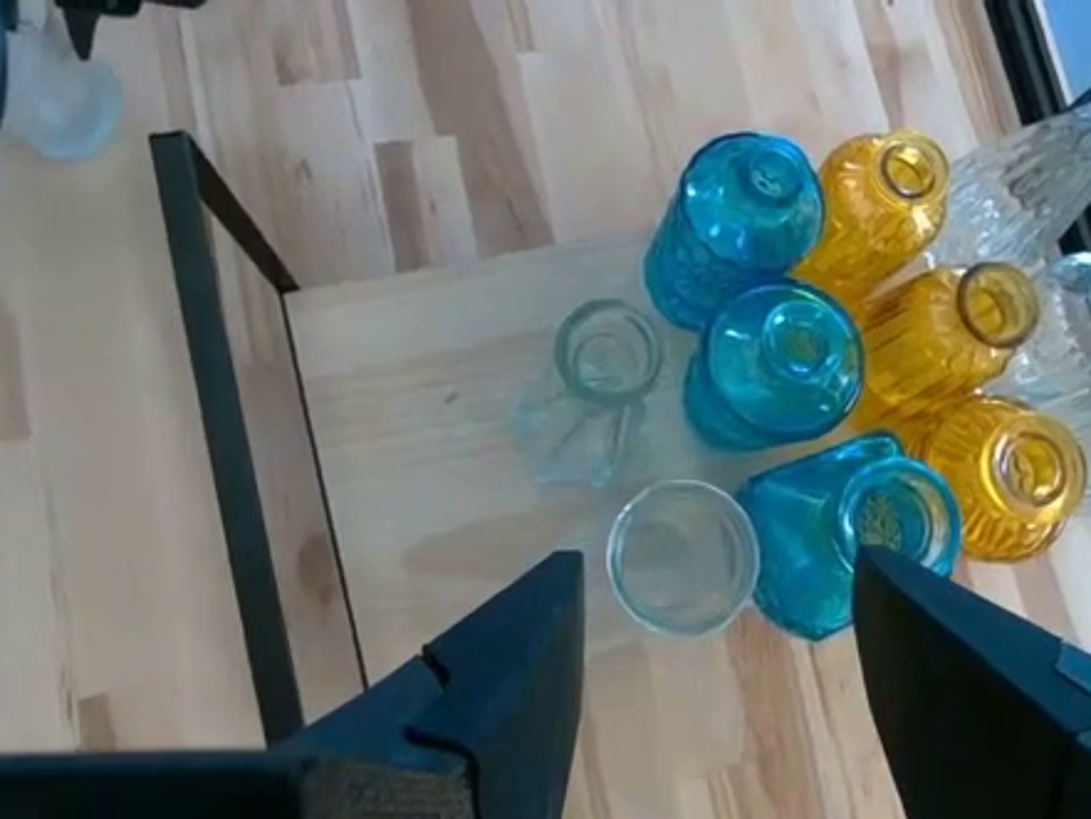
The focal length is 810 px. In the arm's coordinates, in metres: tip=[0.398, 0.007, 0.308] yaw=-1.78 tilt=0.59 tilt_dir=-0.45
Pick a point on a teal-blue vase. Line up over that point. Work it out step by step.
Teal-blue vase: pixel (854, 496)
Where the gripper would land: (613, 601)
Gap right in the image ≈ 0.084 m
Gap up in the image ≈ 0.035 m
Image right, in the arm's axes = (cos(yaw), sin(yaw)) = (cos(-1.78), sin(-1.78)) = (-0.208, -0.978)
Image up, in the arm's axes = (-sin(yaw), cos(yaw)) = (0.978, -0.208)
Move = gap right × image right + gap up × image up = 0.084 × (-0.208, -0.978) + 0.035 × (0.978, -0.208) = (0.017, -0.089) m
New position = tip + move = (0.398, 0.007) + (0.017, -0.089) = (0.415, -0.082) m
Distance to move = √(0.017² + (-0.089)²) = 0.091 m
Lined up to begin with (within 0.02 m)? 0.091 ≥ 0.02, so no
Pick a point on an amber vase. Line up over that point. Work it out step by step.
Amber vase: pixel (946, 330)
Where the gripper would land: (613, 601)
Gap right in the image ≈ 0.139 m
Gap up in the image ≈ 0.108 m
Image right, in the arm's axes = (cos(yaw), sin(yaw)) = (cos(-1.78), sin(-1.78)) = (-0.208, -0.978)
Image up, in the arm's axes = (-sin(yaw), cos(yaw)) = (0.978, -0.208)
Move = gap right × image right + gap up × image up = 0.139 × (-0.208, -0.978) + 0.108 × (0.978, -0.208) = (0.077, -0.158) m
New position = tip + move = (0.398, 0.007) + (0.077, -0.158) = (0.475, -0.151) m
Distance to move = √(0.077² + (-0.158)²) = 0.176 m
Lined up to begin with (within 0.02 m)? 0.176 ≥ 0.02, so no
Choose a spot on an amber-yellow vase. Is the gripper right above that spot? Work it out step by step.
Amber-yellow vase: pixel (995, 446)
Where the gripper would land: (613, 601)
Gap right in the image ≈ 0.159 m
Gap up in the image ≈ 0.062 m
Image right, in the arm's axes = (cos(yaw), sin(yaw)) = (cos(-1.78), sin(-1.78)) = (-0.208, -0.978)
Image up, in the arm's axes = (-sin(yaw), cos(yaw)) = (0.978, -0.208)
Move = gap right × image right + gap up × image up = 0.159 × (-0.208, -0.978) + 0.062 × (0.978, -0.208) = (0.028, -0.168) m
New position = tip + move = (0.398, 0.007) + (0.028, -0.168) = (0.426, -0.161) m
Distance to move = √(0.028² + (-0.168)²) = 0.170 m
Lined up (within 0.02 m)? 0.170 ≥ 0.02, so no
